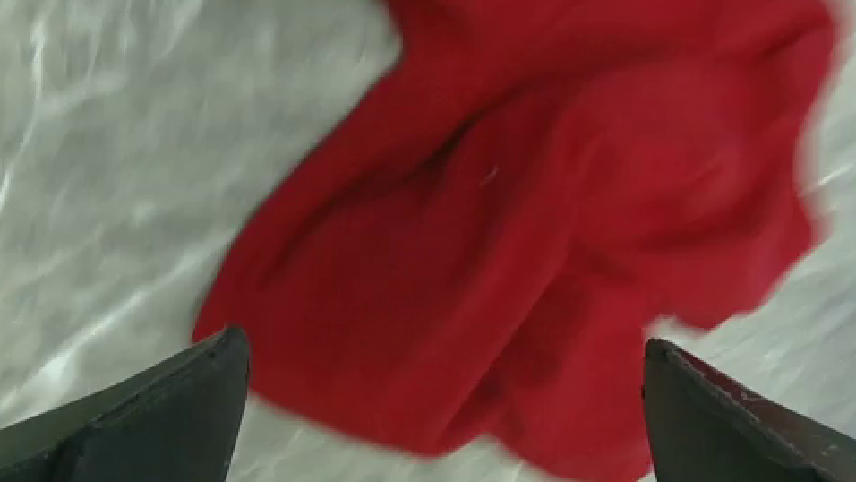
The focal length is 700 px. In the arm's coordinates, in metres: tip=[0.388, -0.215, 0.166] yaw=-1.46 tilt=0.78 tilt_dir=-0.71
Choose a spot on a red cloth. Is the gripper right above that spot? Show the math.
Red cloth: at (568, 169)
Spot straight below the gripper: (226, 192)
Error right in the picture ≈ 0.108 m
Error up in the picture ≈ 0.008 m
Picture right, in the arm's axes = (cos(yaw), sin(yaw)) = (cos(-1.46), sin(-1.46)) = (0.111, -0.994)
Picture up, in the arm's axes = (-sin(yaw), cos(yaw)) = (0.994, 0.111)
Move = error right * picture right + error up * picture up = 0.108 * (0.111, -0.994) + 0.008 * (0.994, 0.111) = (0.020, -0.106) m
New position = tip + move = (0.388, -0.215) + (0.020, -0.106) = (0.408, -0.321) m
Distance to move = sqrt(0.020^2 + (-0.106)^2) = 0.108 m
Lined up (within 0.02 m)? 0.108 >= 0.02, so no
